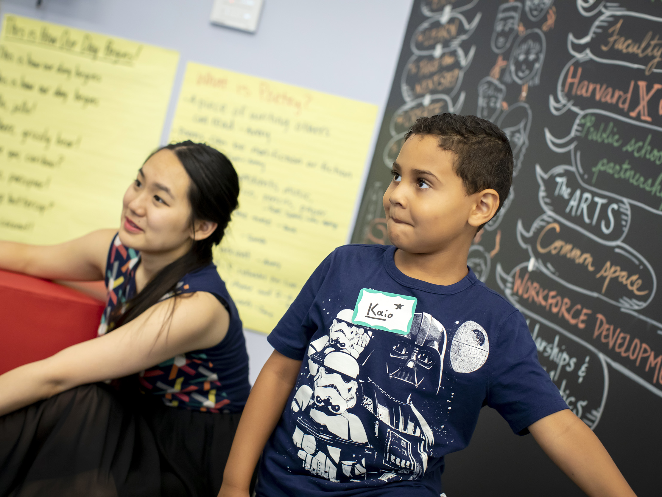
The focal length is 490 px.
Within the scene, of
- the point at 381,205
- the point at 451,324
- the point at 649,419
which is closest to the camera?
the point at 451,324

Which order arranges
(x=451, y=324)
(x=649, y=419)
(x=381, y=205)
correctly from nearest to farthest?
(x=451, y=324) → (x=649, y=419) → (x=381, y=205)

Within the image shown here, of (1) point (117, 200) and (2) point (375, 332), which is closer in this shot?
(2) point (375, 332)

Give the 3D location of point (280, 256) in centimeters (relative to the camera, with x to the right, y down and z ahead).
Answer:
(-23, 4, 222)

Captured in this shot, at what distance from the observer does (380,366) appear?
31.9 inches

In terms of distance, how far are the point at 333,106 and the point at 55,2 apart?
1325 mm

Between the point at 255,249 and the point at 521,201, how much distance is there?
116cm

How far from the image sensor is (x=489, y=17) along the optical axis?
1.87 meters

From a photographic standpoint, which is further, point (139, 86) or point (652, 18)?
point (139, 86)

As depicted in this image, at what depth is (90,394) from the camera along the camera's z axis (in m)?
1.02

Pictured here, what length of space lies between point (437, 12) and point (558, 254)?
3.91 feet

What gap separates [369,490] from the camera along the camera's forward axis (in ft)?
2.63

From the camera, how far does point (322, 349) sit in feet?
2.78

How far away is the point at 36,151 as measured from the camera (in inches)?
86.2

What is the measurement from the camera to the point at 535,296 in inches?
57.3

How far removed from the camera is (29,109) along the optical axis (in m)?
2.18

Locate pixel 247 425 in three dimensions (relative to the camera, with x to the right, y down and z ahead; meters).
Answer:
(-0.15, 0.32, 0.89)

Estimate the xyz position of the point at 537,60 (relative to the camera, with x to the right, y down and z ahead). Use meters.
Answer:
(0.67, -0.61, 1.61)

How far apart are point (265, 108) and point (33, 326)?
1344 mm

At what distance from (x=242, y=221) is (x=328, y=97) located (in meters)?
0.67

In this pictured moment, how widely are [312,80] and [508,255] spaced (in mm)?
1160

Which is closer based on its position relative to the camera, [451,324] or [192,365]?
[451,324]

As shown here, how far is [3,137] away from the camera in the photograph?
7.16 ft
